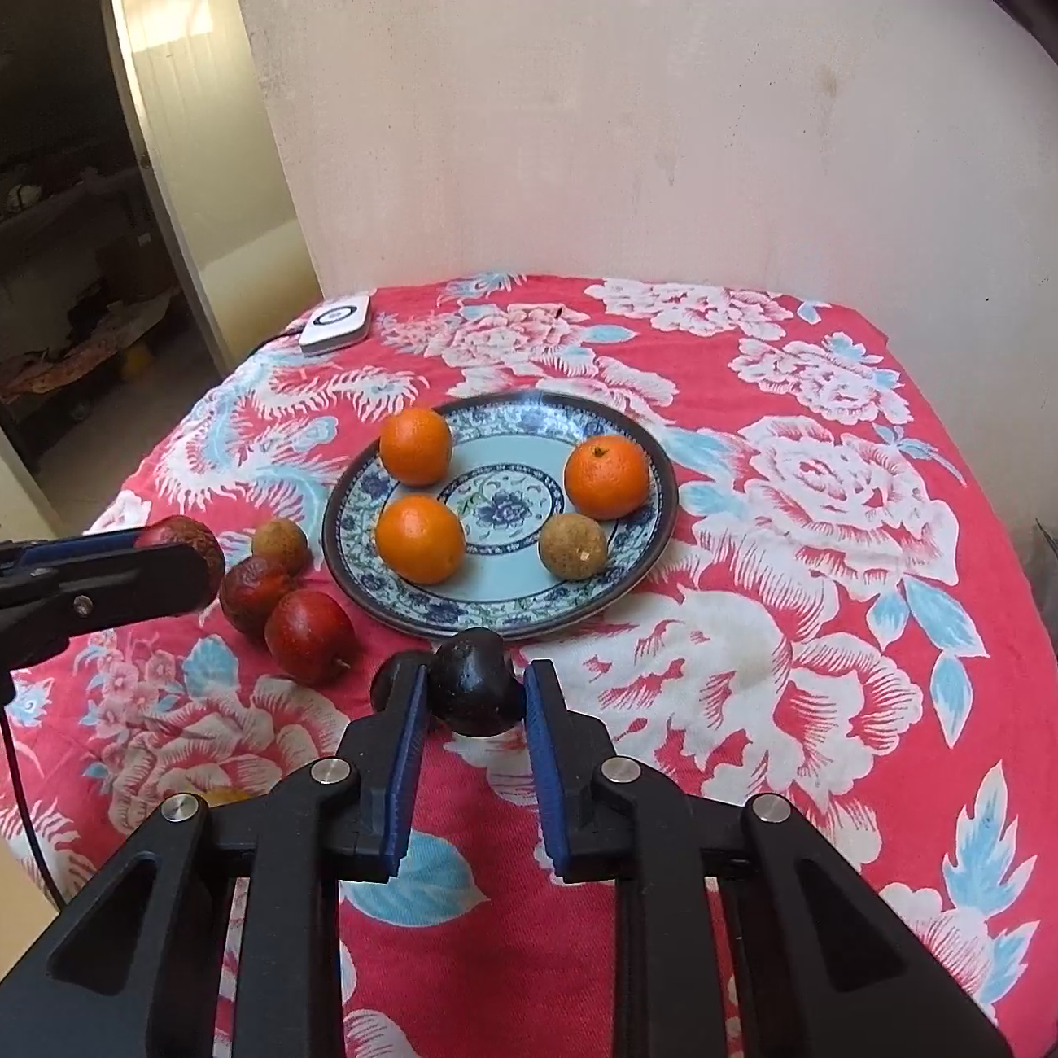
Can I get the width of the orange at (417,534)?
3.5 cm.
